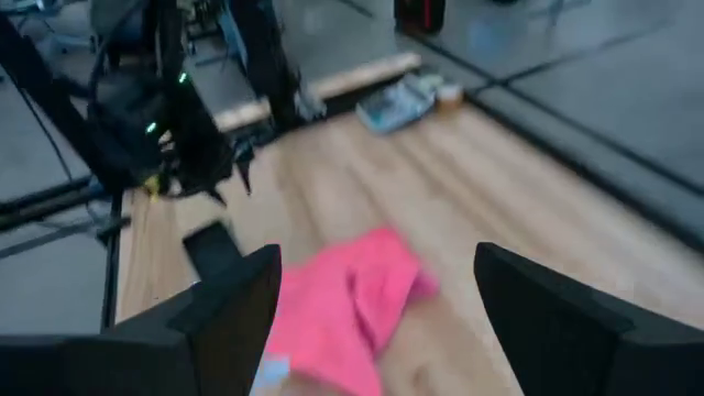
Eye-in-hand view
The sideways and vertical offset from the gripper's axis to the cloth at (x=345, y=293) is 2.0 cm to the left and 21.8 cm down.
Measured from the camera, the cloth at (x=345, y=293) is 45.7 cm away.
